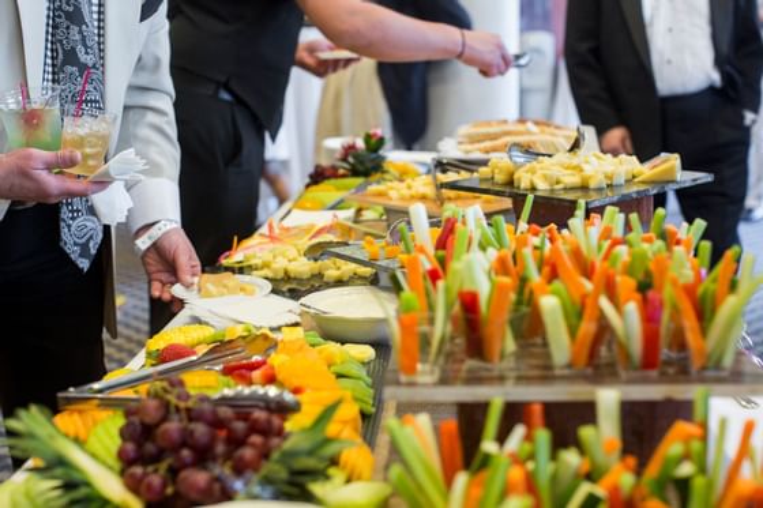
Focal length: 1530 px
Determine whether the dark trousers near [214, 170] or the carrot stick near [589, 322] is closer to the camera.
The carrot stick
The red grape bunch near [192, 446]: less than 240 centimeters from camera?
Yep
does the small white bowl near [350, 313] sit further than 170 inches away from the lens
Nope
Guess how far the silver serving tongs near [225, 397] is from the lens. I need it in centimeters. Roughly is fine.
Around 157 centimeters
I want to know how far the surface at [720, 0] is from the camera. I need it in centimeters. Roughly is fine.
Around 375 centimeters
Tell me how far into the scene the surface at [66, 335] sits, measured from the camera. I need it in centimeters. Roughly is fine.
Around 237 centimeters
